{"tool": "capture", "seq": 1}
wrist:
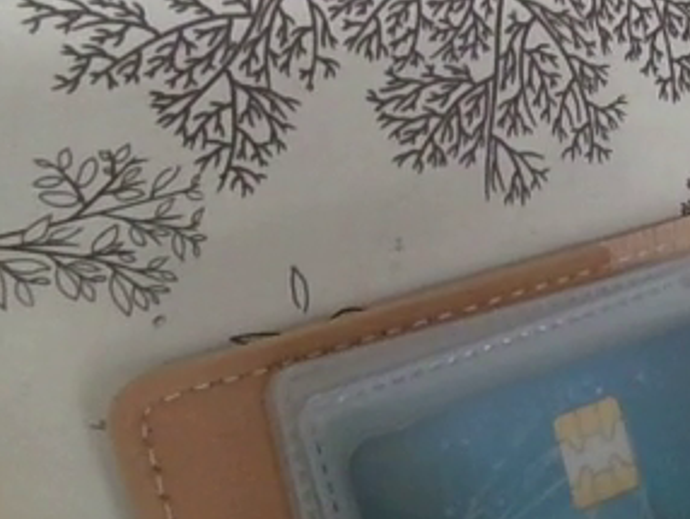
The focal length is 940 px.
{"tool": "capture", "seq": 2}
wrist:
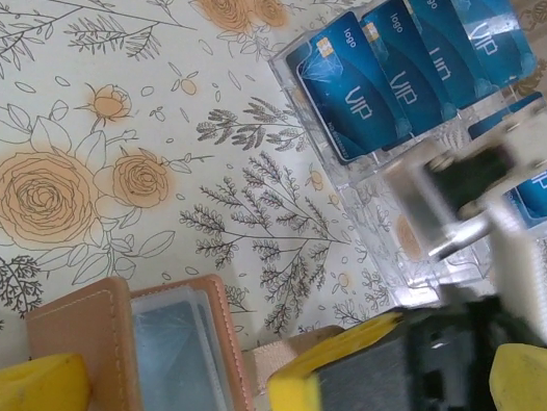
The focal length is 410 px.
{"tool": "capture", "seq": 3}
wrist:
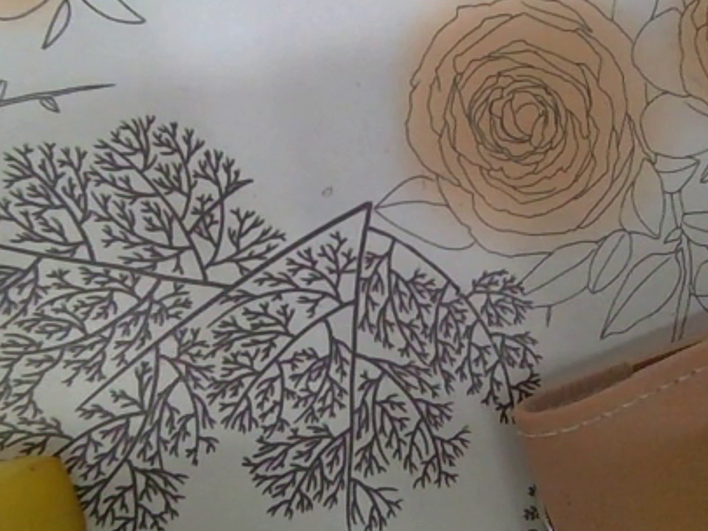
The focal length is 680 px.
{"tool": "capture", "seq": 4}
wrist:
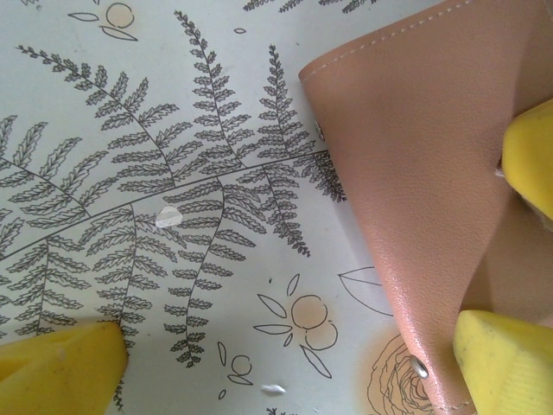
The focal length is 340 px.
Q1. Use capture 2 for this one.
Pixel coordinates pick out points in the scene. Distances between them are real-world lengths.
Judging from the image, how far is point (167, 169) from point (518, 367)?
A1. approximately 16.7 cm

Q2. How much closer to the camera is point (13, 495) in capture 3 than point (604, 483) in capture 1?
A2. 2.0 cm

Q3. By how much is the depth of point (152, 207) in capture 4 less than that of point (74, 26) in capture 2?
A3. 9.9 cm

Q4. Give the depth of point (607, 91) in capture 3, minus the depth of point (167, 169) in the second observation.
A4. -9.6 cm

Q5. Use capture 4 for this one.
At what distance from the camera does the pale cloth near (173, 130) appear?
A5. approximately 9.5 cm

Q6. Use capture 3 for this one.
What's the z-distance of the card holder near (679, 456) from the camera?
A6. approximately 9.7 cm

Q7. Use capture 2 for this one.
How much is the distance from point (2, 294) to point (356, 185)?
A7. approximately 22.1 cm

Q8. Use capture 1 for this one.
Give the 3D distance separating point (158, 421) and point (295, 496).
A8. approximately 1.7 cm

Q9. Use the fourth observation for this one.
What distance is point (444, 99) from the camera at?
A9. approximately 8.8 cm

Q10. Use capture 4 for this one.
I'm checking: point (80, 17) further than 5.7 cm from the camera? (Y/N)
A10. Y

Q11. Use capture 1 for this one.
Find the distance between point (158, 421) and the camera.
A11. approximately 10.5 cm

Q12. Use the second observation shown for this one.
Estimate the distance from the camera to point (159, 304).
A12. approximately 17.0 cm

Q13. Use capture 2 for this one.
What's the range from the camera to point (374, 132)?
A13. approximately 27.1 cm

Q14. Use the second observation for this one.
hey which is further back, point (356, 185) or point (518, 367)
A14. point (356, 185)

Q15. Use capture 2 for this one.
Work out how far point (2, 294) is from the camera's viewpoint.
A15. approximately 14.3 cm

